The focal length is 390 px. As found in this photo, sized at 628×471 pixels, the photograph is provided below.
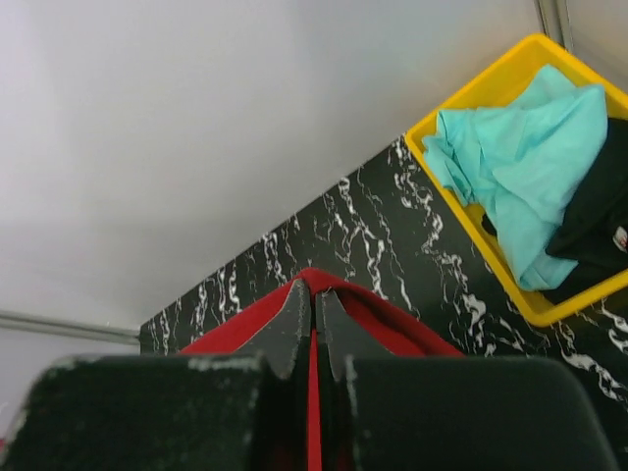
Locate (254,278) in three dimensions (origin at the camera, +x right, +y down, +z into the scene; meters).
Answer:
(-0.142, 0.086, 0.862)

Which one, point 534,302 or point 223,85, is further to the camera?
point 223,85

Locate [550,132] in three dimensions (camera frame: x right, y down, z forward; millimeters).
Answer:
(307, -141, 501)

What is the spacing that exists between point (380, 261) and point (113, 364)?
657mm

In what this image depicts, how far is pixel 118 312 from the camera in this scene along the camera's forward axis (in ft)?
3.246

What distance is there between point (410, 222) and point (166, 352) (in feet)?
2.286

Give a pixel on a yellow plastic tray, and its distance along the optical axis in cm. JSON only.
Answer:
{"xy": [490, 89], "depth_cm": 61.7}

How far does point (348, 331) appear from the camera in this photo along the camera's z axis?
0.095 meters

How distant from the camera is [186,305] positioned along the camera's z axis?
982mm

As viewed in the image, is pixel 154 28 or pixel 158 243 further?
pixel 158 243

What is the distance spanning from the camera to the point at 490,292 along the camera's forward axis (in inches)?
21.60

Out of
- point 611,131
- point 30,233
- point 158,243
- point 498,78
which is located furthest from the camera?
point 158,243

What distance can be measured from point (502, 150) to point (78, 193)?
2.256 feet

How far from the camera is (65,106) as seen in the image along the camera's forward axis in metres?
0.530

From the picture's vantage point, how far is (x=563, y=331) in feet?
1.572

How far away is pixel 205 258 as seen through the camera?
35.47 inches

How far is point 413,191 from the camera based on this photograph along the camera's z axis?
684mm

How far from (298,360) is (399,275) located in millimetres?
587
